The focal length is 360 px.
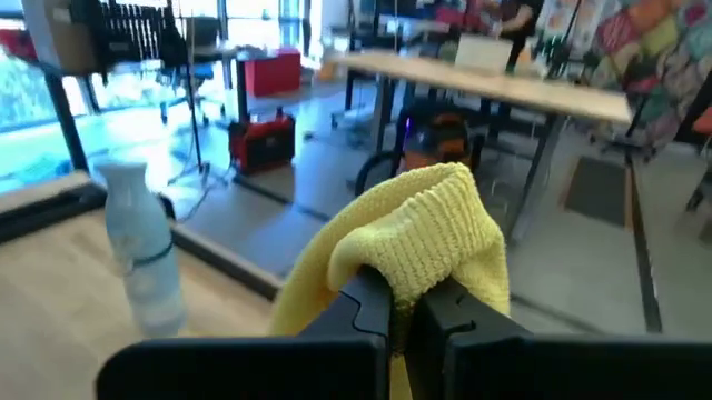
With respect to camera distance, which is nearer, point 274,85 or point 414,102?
point 414,102

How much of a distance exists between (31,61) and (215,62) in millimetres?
990

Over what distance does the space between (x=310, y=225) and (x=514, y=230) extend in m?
1.324

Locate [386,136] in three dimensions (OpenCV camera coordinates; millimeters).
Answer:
(215, -603, 3360)

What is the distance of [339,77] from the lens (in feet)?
17.409

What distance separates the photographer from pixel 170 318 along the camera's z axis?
454mm

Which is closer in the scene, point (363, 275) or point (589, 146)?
point (363, 275)

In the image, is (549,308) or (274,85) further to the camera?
(274,85)

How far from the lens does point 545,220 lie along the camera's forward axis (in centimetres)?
264.0

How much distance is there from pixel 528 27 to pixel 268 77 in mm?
2859

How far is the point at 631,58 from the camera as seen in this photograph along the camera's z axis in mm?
3960

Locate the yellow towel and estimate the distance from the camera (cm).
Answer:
(428, 240), 8.4 cm

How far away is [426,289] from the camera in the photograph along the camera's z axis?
0.253 ft

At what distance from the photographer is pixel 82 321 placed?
18.47 inches

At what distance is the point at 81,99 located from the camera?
9.962ft

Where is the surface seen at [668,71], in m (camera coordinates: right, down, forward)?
(3.318, -1.413, 3.905)

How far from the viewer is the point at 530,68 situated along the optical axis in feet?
9.747

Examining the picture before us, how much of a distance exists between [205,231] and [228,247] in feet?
0.701
